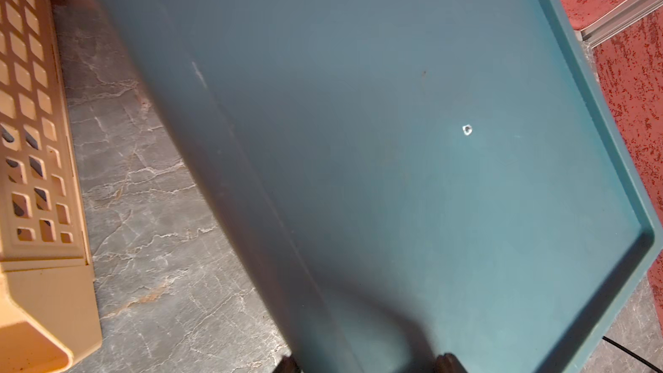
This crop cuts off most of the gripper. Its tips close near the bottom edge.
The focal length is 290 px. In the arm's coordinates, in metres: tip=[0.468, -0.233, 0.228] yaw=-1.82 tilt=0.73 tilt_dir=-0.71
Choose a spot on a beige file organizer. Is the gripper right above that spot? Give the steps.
Beige file organizer: pixel (31, 311)
Spot straight below the gripper: (368, 369)
Gap right in the image ≈ -0.155 m
Gap up in the image ≈ 0.007 m
Image right, in the arm's axes = (cos(yaw), sin(yaw)) = (cos(-1.82), sin(-1.82)) = (-0.247, -0.969)
Image up, in the arm's axes = (-sin(yaw), cos(yaw)) = (0.969, -0.247)
Move = gap right × image right + gap up × image up = -0.155 × (-0.247, -0.969) + 0.007 × (0.969, -0.247) = (0.045, 0.148) m
New position = tip + move = (0.468, -0.233) + (0.045, 0.148) = (0.513, -0.085) m
Distance to move = √(0.045² + 0.148²) = 0.155 m
Lined up (within 0.02 m)? 0.155 ≥ 0.02, so no
